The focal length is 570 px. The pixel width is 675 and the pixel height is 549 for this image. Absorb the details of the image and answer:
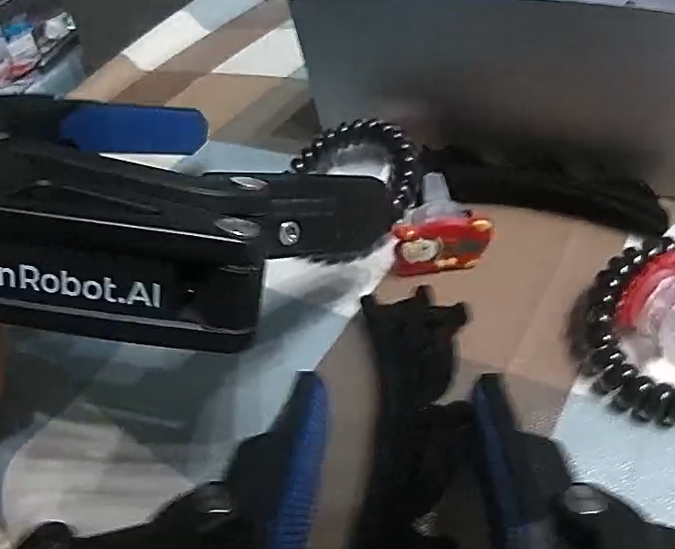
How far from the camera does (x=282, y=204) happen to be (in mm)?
112

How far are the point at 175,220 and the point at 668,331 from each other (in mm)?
109

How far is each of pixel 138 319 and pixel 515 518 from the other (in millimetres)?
64

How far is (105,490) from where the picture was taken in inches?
5.35

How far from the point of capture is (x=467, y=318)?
0.15 meters

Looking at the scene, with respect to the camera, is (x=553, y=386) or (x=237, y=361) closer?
(x=553, y=386)

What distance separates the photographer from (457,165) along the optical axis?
181 millimetres

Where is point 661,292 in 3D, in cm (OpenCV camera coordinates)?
(7.6, 0.5, 11.8)

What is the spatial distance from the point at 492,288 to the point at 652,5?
15.4cm

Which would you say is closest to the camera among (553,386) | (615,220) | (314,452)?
(314,452)

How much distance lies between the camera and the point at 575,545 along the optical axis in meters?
0.07

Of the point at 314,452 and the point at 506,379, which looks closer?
the point at 314,452

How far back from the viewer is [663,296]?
0.385 feet

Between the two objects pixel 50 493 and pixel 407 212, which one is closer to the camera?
pixel 50 493

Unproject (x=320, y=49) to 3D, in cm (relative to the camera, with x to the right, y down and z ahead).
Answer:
(-0.7, -8.2, 19.6)

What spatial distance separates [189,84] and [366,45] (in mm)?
171

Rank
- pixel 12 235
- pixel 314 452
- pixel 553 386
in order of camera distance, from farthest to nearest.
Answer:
pixel 553 386 > pixel 314 452 > pixel 12 235

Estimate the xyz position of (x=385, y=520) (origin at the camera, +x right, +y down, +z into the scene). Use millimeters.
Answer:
(9, 52, 113)

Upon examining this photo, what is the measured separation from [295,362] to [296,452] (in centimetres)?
5.9

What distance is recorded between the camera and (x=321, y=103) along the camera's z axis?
215 mm

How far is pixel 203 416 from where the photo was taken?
0.482 feet

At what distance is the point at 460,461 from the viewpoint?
0.395ft

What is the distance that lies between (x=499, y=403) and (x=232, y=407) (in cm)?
7.3
